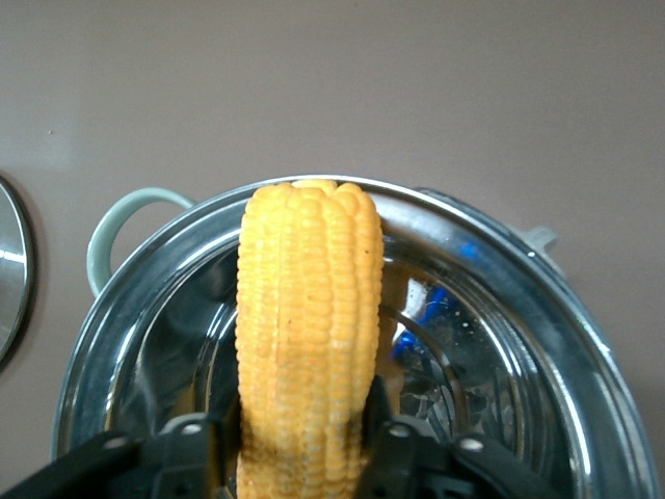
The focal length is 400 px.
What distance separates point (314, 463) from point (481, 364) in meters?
0.088

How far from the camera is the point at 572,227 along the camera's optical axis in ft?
0.855

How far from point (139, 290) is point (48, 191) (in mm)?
278

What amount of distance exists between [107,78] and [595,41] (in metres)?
0.398

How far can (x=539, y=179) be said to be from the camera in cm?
26.8

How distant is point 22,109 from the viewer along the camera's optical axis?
0.390m

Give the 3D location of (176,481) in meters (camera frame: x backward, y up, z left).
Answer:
(-0.088, -0.051, 0.035)

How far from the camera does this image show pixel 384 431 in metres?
0.114

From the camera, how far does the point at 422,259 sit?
16.4 cm

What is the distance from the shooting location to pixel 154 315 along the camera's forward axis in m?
0.182

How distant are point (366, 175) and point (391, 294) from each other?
138mm

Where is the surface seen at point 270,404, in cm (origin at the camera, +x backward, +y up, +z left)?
(-12.4, -4.8, 2.0)

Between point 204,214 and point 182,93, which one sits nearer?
point 204,214

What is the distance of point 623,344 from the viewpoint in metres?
0.247

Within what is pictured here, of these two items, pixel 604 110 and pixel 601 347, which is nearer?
pixel 601 347

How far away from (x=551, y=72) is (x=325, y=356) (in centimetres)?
26.2

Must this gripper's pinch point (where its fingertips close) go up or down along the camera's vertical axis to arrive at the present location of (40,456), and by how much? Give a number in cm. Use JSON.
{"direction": "down", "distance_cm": 12.0}

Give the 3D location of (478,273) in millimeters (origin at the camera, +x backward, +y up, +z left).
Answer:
(-151, -9, -54)

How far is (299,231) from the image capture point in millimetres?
124

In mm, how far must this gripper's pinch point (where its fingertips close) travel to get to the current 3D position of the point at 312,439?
40

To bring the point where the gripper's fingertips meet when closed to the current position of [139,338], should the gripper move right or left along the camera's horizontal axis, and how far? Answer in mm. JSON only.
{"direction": "left", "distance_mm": 78}

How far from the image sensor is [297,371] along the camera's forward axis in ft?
0.405

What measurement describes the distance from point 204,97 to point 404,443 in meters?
0.322

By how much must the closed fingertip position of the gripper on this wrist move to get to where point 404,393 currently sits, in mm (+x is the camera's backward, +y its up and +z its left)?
(-8, -1, -41)

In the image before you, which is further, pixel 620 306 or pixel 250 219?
pixel 620 306

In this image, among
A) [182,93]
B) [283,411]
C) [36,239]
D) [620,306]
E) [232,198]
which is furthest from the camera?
[36,239]

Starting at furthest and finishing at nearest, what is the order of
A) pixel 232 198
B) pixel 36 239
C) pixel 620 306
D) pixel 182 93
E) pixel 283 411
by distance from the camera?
pixel 36 239 → pixel 182 93 → pixel 620 306 → pixel 232 198 → pixel 283 411
